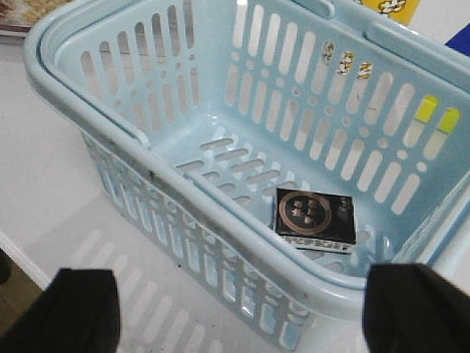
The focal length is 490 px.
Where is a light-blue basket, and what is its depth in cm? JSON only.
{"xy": [219, 80], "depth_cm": 52.3}
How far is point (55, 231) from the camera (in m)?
0.461
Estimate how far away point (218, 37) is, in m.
0.483
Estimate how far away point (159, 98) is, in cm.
48.3
